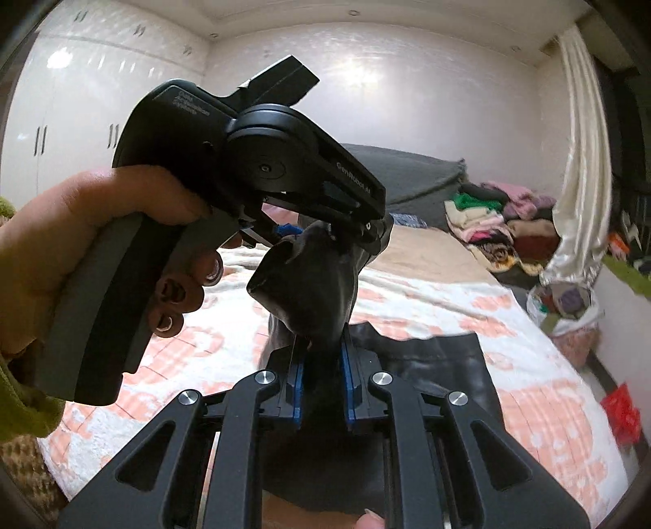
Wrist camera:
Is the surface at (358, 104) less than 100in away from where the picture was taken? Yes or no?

yes

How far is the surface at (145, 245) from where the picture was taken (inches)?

3.2in

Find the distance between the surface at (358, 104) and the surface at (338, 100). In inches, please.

7.7in

